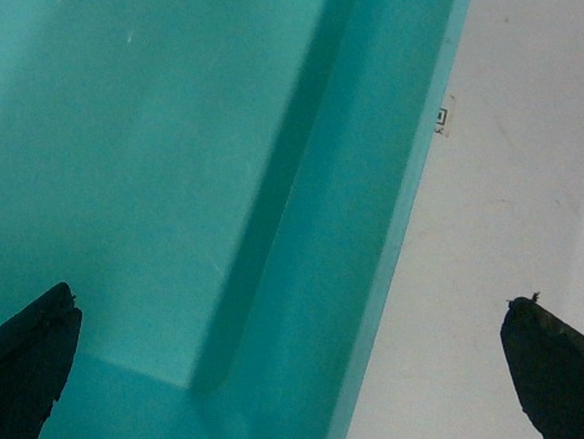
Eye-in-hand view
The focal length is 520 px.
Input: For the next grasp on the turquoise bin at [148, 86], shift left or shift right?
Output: left
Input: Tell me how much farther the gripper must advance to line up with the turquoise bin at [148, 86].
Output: ~0.134 m
